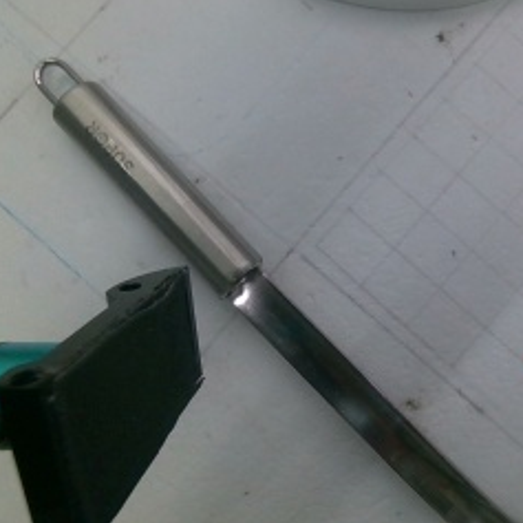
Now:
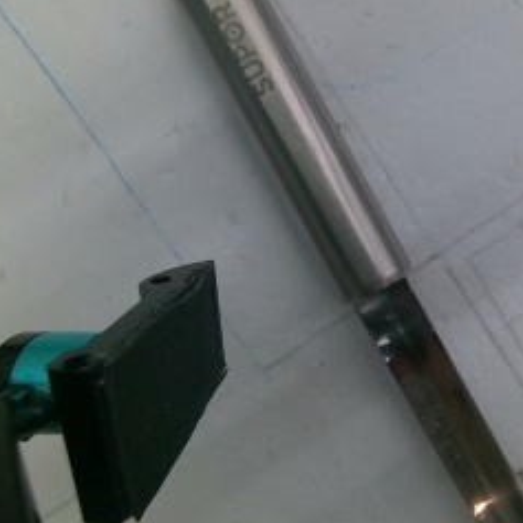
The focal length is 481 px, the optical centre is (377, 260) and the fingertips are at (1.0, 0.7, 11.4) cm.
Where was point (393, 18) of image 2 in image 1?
[217, 98]
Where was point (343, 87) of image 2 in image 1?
[194, 152]
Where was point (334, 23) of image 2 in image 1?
[176, 112]
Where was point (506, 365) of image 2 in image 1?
[370, 318]
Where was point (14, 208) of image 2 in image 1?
out of view
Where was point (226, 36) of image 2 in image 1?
[98, 142]
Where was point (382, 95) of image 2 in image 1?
[223, 150]
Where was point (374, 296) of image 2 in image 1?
[237, 286]
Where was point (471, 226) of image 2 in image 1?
[310, 221]
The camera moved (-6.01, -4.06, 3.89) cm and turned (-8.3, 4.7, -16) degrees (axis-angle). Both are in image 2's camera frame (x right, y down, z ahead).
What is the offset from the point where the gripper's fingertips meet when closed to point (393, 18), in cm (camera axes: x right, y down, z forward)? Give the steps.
Match in image 1: (217, 98)
Lens distortion: small
Corrected for the turn = (217, 98) rotated by (8.3, -4.7, 16) degrees = (226, -38)
Shift in x = 226 - 393 = -167 px
Pixels from centre = 226 - 377 = -151 px
Depth = (focal length * move right - pixels from centre * move ahead) / shift = (481 * (-6.01) - (-151) * 3.89) / (-167) = (-2890.81 - (-587.39)) / (-167) = -2303.42 / (-167) = 13.8 cm
Right of the camera = (x - centre x) * depth / focal length = (393 - 377) * 13.8 / 481 = 0.5 cm
Down from the camera = (y - centre y) * depth / focal length = (18 - 260) * 13.8 / 481 = -6.9 cm
Offset = (right, down, depth) - fingertips = (0.5, -6.9, 13.8) - (1.0, 0.7, 11.4) = (-0.5, -7.6, 2.4) cm
Between the fingers? no
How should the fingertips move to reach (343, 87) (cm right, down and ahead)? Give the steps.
Match in image 1: (194, 152)
Lens distortion: small
Corrected for the turn = (194, 152) rotated by (8.3, -4.7, 16) degrees = (187, 14)
Shift in x = 187 - 343 = -156 px
Pixels from centre = 187 - 377 = -190 px
Depth = (focal length * move right - pixels from centre * move ahead) / shift = (481 * (-6.01) - (-190) * 3.89) / (-156) = (-2890.81 - (-739.1)) / (-156) = -2151.71 / (-156) = 13.8 cm
Right of the camera = (x - centre x) * depth / focal length = (343 - 377) * 13.8 / 481 = -1.0 cm
Down from the camera = (y - centre y) * depth / focal length = (87 - 260) * 13.8 / 481 = -5.0 cm
Offset = (right, down, depth) - fingertips = (-1.0, -5.0, 13.8) - (1.0, 0.7, 11.4) = (-2.0, -5.7, 2.4) cm
Between the fingers? no
